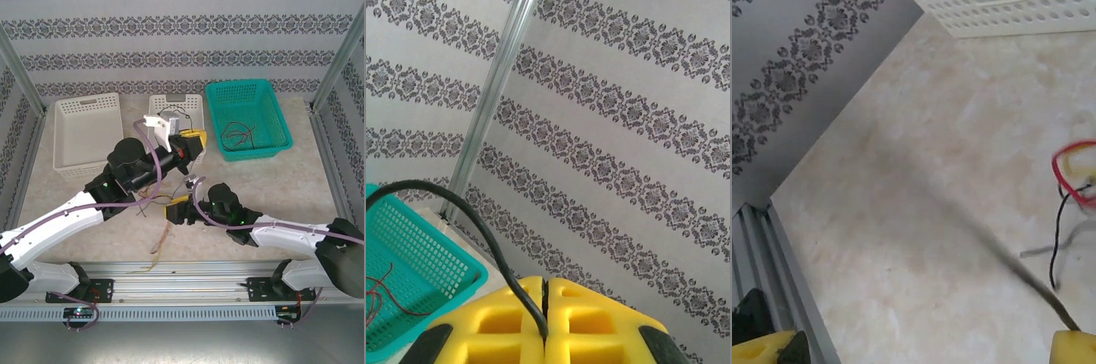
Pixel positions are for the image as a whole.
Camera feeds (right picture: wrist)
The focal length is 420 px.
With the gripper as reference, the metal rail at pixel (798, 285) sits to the left.
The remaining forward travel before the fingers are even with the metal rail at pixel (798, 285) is 29cm.
